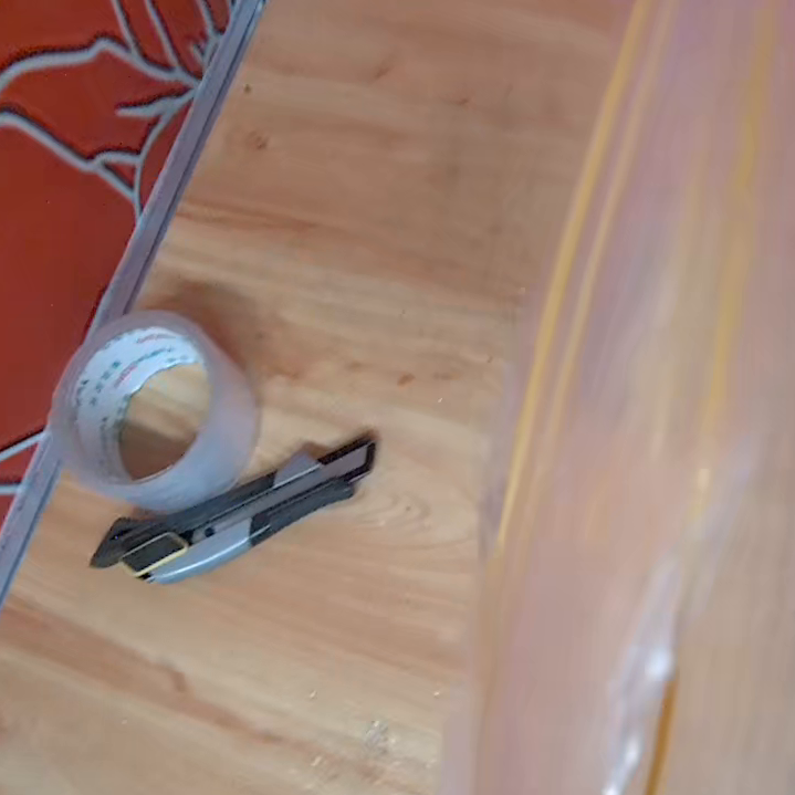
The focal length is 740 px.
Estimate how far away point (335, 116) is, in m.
0.470
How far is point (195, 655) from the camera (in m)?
0.383
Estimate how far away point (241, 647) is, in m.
0.382
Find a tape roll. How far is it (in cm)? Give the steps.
Position in the image: (147, 342)
Edges: (63, 373), (251, 448)
Size in the image = √((251 - 63)² + (448 - 373)²) = 202 px
Physical size ≈ 10.5 cm
Depth = focal length · physical size / size in the image = 740 · 10.5 / 202 = 38.5 cm
